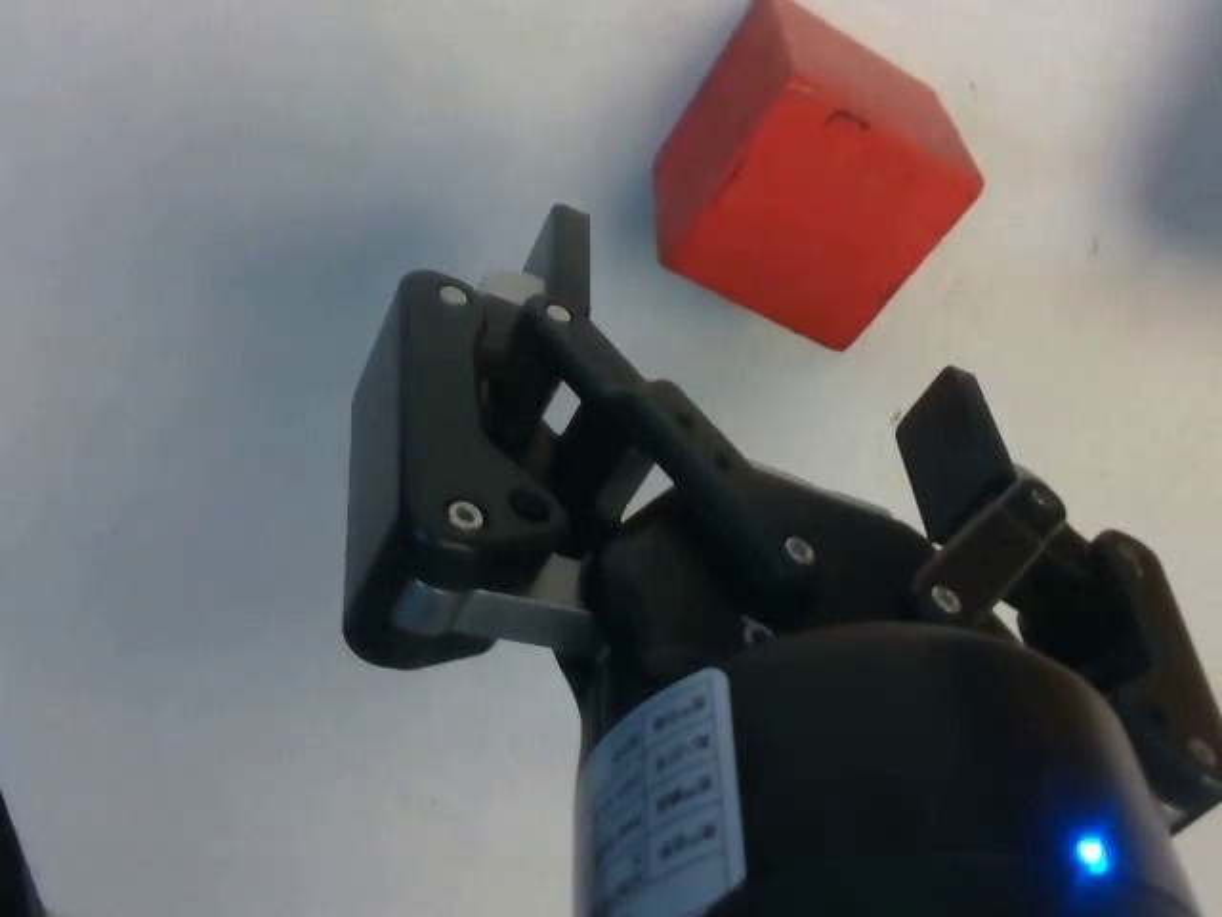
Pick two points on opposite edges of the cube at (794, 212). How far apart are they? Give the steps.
Actual span ~ 6.6 cm
Endpoints: (738, 303), (889, 61)
Apparent span = sqrt((889 - 738)**2 + (303 - 61)**2) = 285 px
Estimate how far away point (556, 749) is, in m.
0.44
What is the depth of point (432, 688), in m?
0.42
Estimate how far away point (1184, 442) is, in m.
0.35
